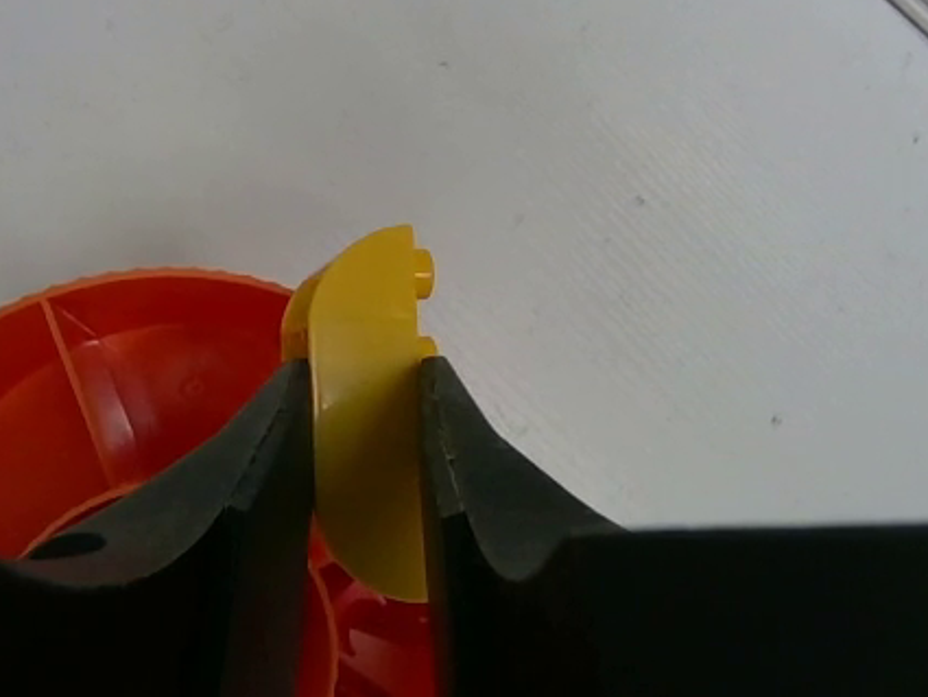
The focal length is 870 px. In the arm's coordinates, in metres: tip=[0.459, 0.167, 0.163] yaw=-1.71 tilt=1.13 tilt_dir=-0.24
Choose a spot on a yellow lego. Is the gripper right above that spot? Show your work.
Yellow lego: pixel (352, 311)
Going straight down, the gripper lands at: (369, 380)
Error right in the image ≈ -0.004 m
Error up in the image ≈ 0.010 m
Image right, in the arm's axes = (cos(yaw), sin(yaw)) = (cos(-1.71), sin(-1.71)) = (-0.139, -0.990)
Image up, in the arm's axes = (-sin(yaw), cos(yaw)) = (0.990, -0.139)
Move = error right * image right + error up * image up = -0.004 * (-0.139, -0.990) + 0.010 * (0.990, -0.139) = (0.010, 0.003) m
Target = tip + move = (0.459, 0.167) + (0.010, 0.003) = (0.469, 0.170) m
Length of the move = sqrt(0.010^2 + 0.003^2) = 0.010 m
Lined up (within 0.02 m)? 0.010 < 0.02, so yes
